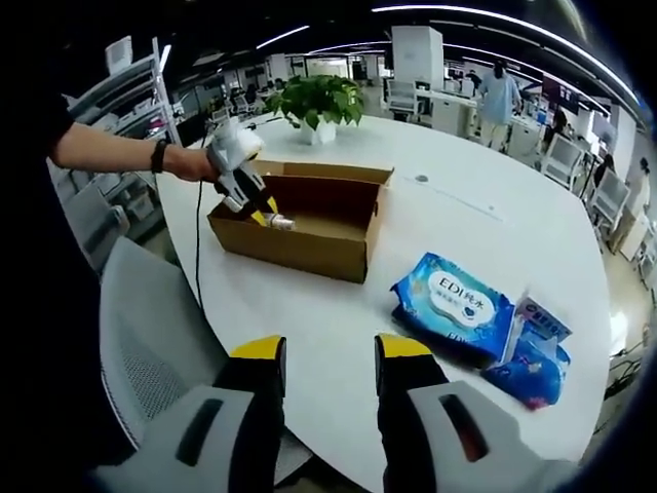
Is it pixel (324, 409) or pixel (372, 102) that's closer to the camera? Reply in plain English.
That would be pixel (324, 409).
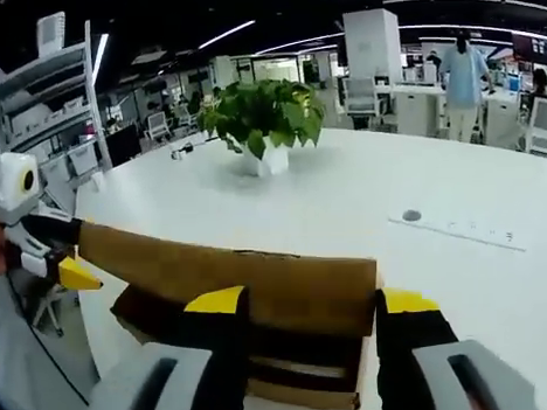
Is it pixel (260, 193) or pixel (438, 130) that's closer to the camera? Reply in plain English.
That would be pixel (260, 193).
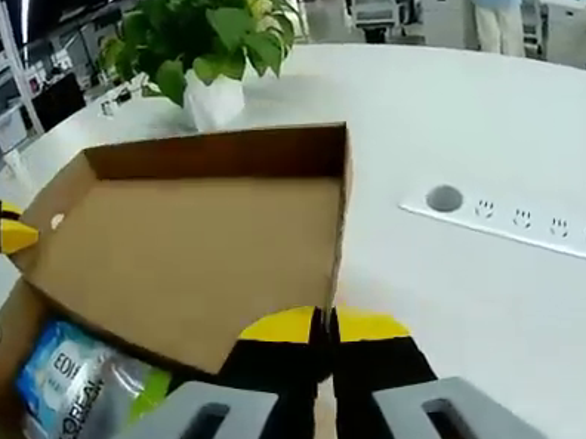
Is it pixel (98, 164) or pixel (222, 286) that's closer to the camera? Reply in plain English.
That would be pixel (222, 286).
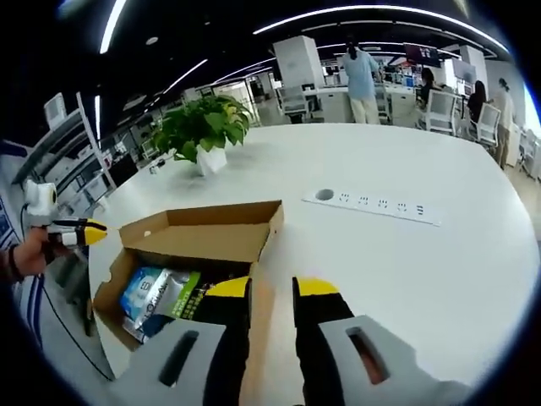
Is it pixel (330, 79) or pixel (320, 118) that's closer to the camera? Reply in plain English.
That would be pixel (320, 118).
